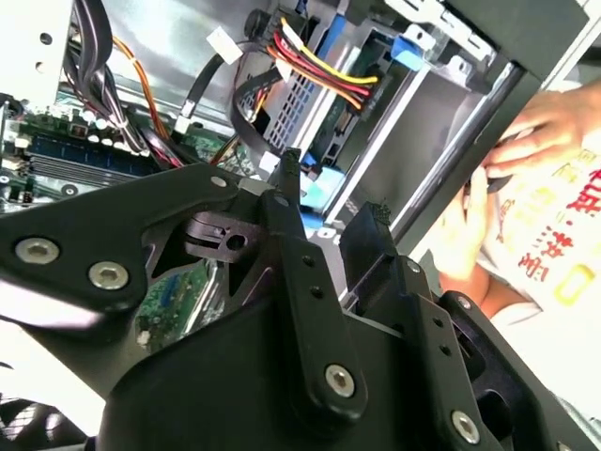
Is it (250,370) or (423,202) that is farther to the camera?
(423,202)

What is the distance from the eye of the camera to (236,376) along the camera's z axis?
0.064 metres

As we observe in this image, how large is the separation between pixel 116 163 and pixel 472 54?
250 millimetres

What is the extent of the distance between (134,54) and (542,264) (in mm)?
606

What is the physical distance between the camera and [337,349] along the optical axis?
70 millimetres

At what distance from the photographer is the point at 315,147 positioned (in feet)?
0.685

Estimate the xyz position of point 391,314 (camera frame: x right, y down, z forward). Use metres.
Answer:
(0.025, 0.025, 0.102)

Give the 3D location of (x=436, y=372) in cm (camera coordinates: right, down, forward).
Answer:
(2.8, 3.0, 7.5)

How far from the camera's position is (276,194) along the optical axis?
11.6 cm

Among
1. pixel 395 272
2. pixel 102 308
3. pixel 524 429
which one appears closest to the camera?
pixel 102 308

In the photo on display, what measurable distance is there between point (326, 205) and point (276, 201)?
0.113 meters

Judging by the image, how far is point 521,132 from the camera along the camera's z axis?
1.385 ft

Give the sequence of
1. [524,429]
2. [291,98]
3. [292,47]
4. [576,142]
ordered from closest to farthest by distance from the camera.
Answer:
[524,429], [292,47], [291,98], [576,142]

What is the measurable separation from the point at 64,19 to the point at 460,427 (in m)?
0.160

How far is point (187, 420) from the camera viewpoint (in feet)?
0.177

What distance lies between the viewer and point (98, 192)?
0.081 meters

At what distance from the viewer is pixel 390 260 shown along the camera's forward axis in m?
0.122

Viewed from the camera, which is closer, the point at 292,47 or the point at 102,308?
the point at 102,308

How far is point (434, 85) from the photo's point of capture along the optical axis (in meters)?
0.257

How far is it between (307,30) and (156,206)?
0.185 meters

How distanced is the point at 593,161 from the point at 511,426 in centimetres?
67.5

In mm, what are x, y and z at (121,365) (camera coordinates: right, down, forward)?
(-31, 25, 64)

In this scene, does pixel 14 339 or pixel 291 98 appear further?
pixel 291 98
